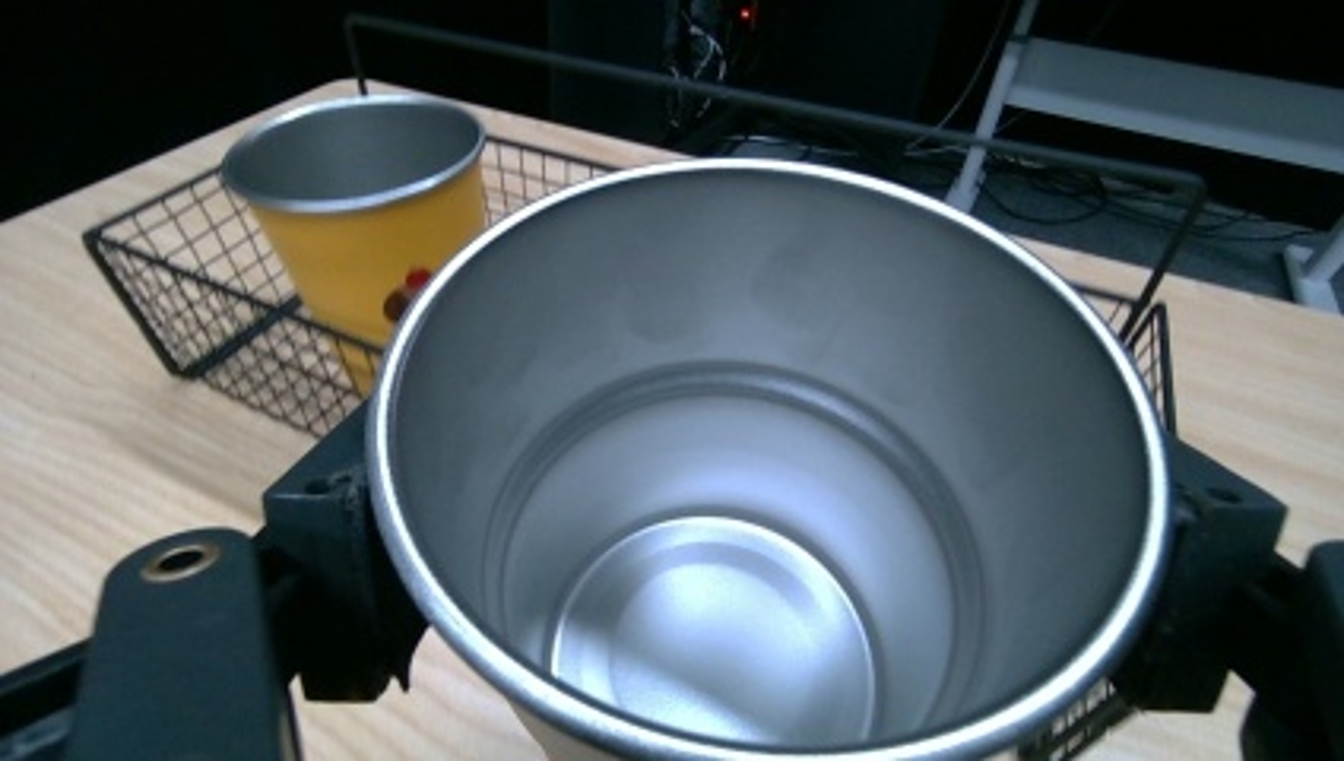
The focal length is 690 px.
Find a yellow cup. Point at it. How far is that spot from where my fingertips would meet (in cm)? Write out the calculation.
Where the fingertips would meet: pixel (724, 433), depth ≈ 11.2 cm
Yellow cup: pixel (353, 172), depth ≈ 27.2 cm
Forward = object depth − fingertip depth = 27.2 − 11.2 = 16.0 cm
Right of the fingertips ≈ -13.4 cm
Down from the fingertips ≈ -9.2 cm
Straight-line distance = √(forward² + right² + down²) = √(16.0² + (-13.4)² + (-9.2)²) = 22.8 cm
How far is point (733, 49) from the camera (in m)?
1.789
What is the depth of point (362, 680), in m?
0.071
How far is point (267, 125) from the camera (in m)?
0.244
